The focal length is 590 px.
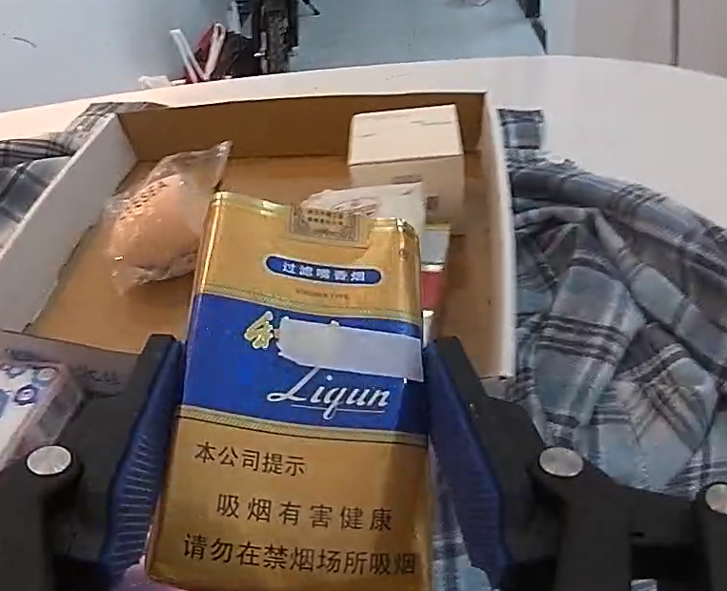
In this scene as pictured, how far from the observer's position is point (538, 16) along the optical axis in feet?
7.458

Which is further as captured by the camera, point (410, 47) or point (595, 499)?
point (410, 47)

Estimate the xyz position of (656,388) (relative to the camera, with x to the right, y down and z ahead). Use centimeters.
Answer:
(11.3, 3.9, 20.4)

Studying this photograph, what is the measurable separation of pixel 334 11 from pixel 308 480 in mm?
2789

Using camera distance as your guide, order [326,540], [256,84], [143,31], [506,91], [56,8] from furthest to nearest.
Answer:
1. [143,31]
2. [56,8]
3. [256,84]
4. [506,91]
5. [326,540]

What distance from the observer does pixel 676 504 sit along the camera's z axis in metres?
0.077

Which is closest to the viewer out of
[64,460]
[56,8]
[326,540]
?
[64,460]

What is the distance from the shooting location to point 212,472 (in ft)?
0.331

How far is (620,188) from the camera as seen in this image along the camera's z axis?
0.270 m

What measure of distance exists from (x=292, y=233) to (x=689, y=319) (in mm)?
179

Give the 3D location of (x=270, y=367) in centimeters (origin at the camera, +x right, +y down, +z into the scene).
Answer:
(-1.8, 1.4, 11.2)

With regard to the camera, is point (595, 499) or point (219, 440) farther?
point (219, 440)

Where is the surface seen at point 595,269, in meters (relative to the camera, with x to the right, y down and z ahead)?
(0.100, -0.008, 0.239)

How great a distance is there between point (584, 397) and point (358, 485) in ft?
0.414

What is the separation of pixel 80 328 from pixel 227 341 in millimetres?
197

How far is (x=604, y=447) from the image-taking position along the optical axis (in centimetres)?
19.6

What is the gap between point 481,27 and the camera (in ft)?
7.438

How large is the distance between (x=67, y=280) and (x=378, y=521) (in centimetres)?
25.7

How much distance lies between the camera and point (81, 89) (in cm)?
128.5

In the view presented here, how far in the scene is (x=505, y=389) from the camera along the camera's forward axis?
0.188 meters

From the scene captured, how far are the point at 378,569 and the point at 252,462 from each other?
31mm

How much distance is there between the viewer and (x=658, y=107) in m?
0.378

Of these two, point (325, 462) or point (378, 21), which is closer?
point (325, 462)
